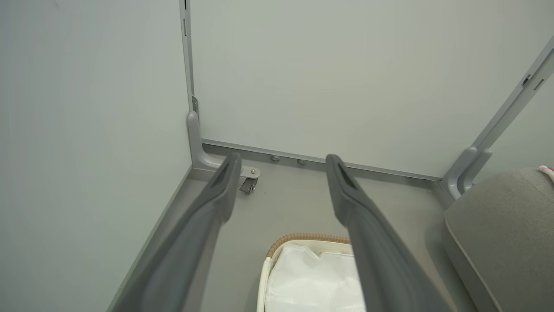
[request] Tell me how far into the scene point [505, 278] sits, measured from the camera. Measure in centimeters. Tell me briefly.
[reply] The camera sees point [505, 278] at a depth of 40.1cm.
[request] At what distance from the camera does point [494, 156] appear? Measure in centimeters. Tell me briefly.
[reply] Point [494, 156] appears at a camera distance of 74.0cm.
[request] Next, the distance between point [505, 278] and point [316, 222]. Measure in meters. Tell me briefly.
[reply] The 3D distance between point [505, 278] and point [316, 222] comes to 0.434m.
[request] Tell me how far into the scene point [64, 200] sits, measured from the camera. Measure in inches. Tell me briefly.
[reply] From the viewpoint of this photo, point [64, 200] is 9.2in away.
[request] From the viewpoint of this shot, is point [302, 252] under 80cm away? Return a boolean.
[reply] true
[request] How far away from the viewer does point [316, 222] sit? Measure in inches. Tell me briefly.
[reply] From where the picture was taken, point [316, 222] is about 25.4in away.
